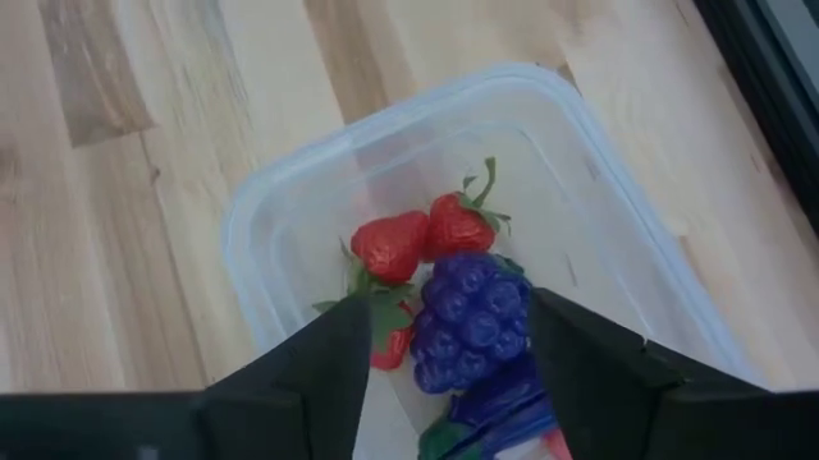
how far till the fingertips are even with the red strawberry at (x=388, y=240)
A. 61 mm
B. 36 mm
A. 61 mm
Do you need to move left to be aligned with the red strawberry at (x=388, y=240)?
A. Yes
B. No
A. Yes
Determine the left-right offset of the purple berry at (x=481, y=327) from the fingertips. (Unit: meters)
right by 0.015 m
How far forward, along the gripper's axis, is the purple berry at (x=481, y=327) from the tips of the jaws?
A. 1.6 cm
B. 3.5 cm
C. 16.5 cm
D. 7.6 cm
B. 3.5 cm
